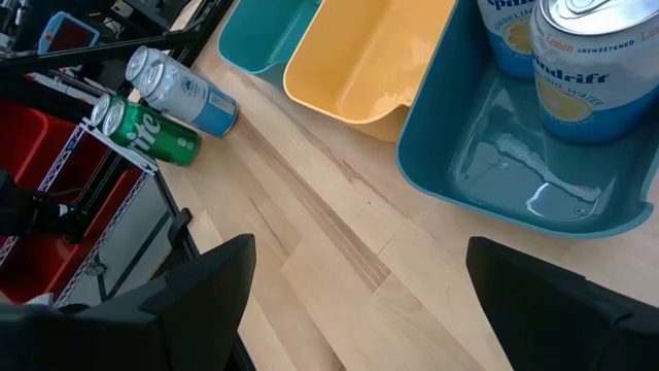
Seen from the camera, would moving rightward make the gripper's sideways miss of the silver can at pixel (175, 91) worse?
Yes.
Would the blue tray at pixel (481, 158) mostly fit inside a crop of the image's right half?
Yes.
